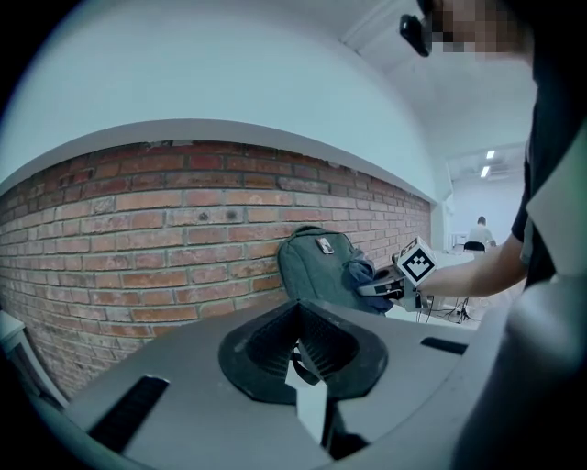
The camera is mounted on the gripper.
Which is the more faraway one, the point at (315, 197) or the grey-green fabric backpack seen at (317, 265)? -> The point at (315, 197), by depth.
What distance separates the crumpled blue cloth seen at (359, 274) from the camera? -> Estimated at 32.5 centimeters.
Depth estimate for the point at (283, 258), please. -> Close to 38.4 centimeters.
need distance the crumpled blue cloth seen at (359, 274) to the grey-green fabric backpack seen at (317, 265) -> About 11.3 centimeters apart.
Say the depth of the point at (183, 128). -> That's 24.6 centimeters.
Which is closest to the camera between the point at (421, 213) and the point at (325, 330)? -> The point at (325, 330) is closer.
